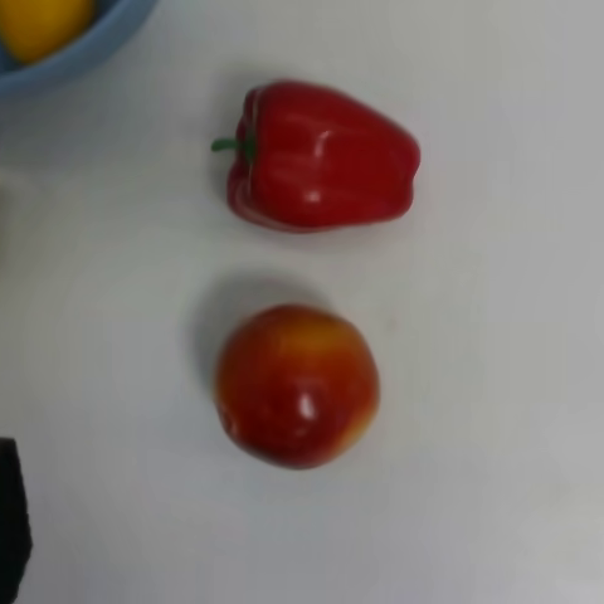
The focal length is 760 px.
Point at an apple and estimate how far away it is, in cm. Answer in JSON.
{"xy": [297, 385], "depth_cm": 31.9}
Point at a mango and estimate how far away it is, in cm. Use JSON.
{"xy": [34, 23], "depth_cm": 34.6}
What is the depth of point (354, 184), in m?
0.336
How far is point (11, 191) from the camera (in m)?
0.400
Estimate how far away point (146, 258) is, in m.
0.397
